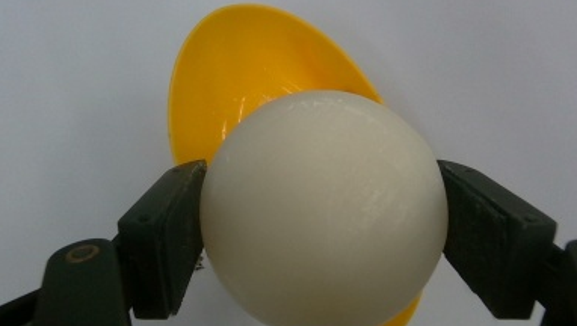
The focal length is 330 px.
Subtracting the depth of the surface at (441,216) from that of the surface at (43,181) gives 8.8 cm.
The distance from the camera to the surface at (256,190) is 7.4 cm.
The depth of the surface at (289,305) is 7.3 cm.
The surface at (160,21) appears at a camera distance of 17.5 cm.
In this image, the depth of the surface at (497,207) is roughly 6.8 cm.
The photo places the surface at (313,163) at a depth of 7.2 cm.
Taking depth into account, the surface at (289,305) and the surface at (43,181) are 16.0 cm apart.
